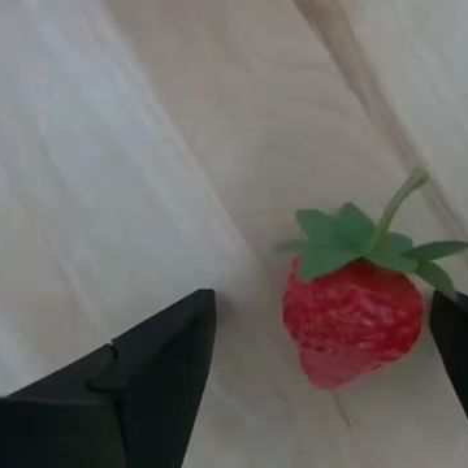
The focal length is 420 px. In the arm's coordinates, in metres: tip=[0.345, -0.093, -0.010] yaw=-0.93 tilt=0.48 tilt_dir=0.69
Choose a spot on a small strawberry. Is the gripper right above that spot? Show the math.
Small strawberry: at (347, 315)
Spot straight below the gripper: (329, 311)
Error right in the image ≈ 0.003 m
Error up in the image ≈ 0.000 m
Image right, in the arm's axes = (cos(yaw), sin(yaw)) = (cos(-0.93), sin(-0.93)) = (0.598, -0.802)
Image up, in the arm's axes = (-sin(yaw), cos(yaw)) = (0.802, 0.598)
Move = error right * image right + error up * image up = 0.003 * (0.598, -0.802) + 0.000 * (0.802, 0.598) = (0.002, -0.002) m
Goal = tip + move = (0.345, -0.093) + (0.002, -0.002) = (0.347, -0.095) m
Length of the move = sqrt(0.002^2 + (-0.002)^2) = 0.003 m
Lined up (within 0.02 m)? 0.003 < 0.02, so yes
